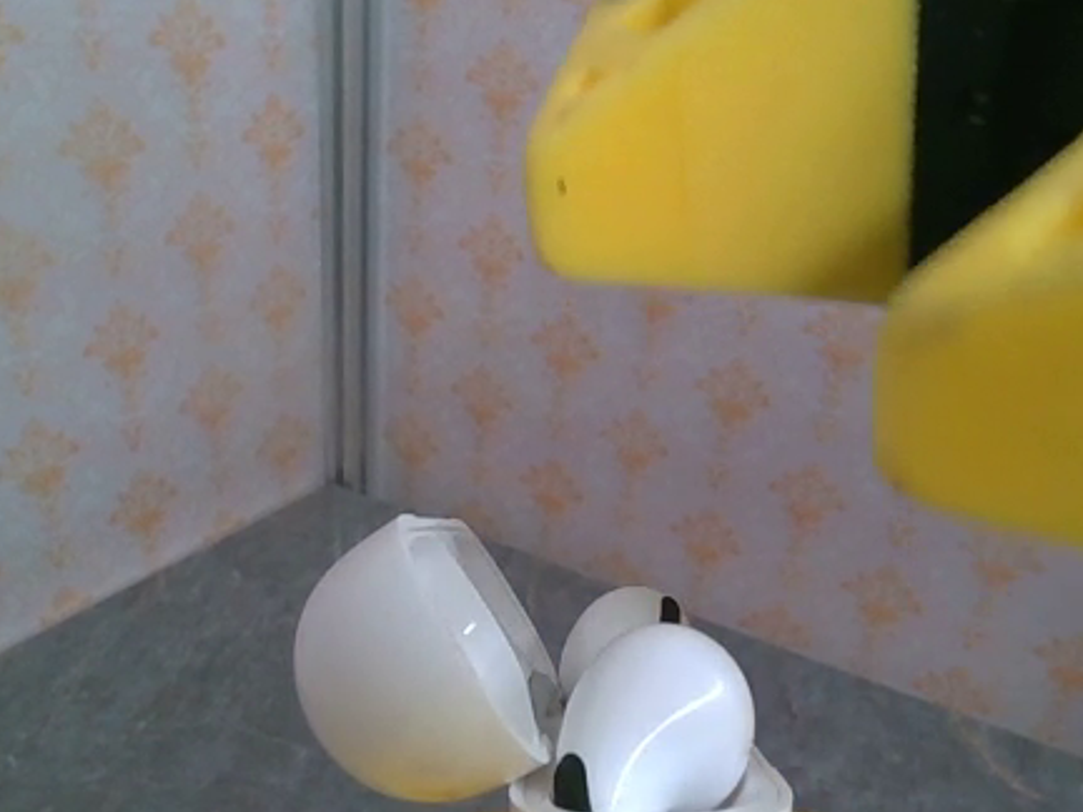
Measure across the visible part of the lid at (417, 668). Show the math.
Real size ≈ 1.9 cm
Opposite edges: (348, 553), (489, 787)
Size in pixels = √((489 − 348)² + (787 − 553)²) = 273 px
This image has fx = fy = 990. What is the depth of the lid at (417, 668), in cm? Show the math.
Depth = focal length × real size / size in pixels = 990 × 1.9 / 273 = 6.9 cm
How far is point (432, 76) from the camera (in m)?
0.728
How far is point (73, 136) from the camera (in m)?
0.580
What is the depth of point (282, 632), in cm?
65.8
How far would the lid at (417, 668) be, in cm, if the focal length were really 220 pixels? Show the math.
Depth = focal length × real size / size in pixels = 220 × 1.9 / 273 = 1.5 cm
